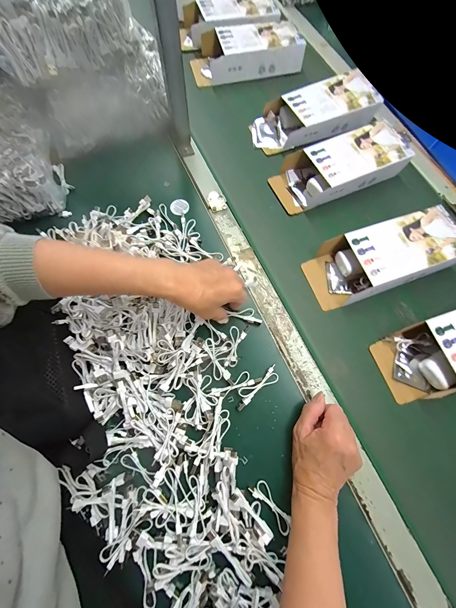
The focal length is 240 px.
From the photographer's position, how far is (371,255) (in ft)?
1.26

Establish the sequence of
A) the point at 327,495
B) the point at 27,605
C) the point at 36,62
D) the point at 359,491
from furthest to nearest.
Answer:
1. the point at 36,62
2. the point at 359,491
3. the point at 327,495
4. the point at 27,605

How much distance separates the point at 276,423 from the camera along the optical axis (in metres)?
0.34

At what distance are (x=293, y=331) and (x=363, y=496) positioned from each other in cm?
23.4

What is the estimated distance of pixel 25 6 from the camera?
333 mm

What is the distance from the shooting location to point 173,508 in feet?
0.99

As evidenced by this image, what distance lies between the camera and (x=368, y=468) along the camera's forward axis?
32.7 centimetres

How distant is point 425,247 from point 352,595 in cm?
48.0

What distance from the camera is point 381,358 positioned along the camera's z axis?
380 millimetres

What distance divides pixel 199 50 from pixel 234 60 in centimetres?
13.6

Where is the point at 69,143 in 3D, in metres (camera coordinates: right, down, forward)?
(-0.293, -0.297, 0.448)

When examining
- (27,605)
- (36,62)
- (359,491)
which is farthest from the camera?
(36,62)

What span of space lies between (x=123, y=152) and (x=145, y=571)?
657mm

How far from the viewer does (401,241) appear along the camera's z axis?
39.4cm

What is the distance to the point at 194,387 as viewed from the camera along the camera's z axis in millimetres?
345

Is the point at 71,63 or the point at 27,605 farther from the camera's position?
the point at 71,63

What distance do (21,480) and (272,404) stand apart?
0.925 feet

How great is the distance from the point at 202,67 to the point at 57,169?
16.51 inches

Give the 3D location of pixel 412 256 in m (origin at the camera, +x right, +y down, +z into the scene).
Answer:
(0.292, -0.075, 0.385)

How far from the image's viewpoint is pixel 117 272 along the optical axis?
0.25 m

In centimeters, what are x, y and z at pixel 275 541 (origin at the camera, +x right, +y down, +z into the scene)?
(5.8, 29.2, 29.9)

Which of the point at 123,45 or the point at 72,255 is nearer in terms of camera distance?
the point at 72,255

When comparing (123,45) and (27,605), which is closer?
(27,605)
